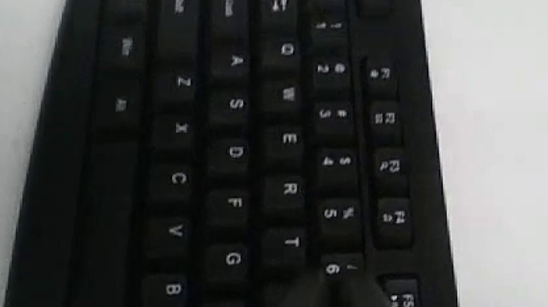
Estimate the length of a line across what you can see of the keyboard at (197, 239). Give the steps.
True span ≈ 14.5 cm
Edges: (16, 239), (447, 239)
Span in pixels = 447 − 16 = 431 px
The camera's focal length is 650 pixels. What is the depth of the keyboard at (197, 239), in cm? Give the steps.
Distance from the camera = focal length × true span / span in pixels = 650 × 14.5 / 431 = 21.9 cm
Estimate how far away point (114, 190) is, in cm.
21.9
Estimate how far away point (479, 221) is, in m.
0.248
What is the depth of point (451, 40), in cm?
28.1
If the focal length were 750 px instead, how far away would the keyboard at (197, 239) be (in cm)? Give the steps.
Distance from the camera = focal length × true span / span in pixels = 750 × 14.5 / 431 = 25.2 cm
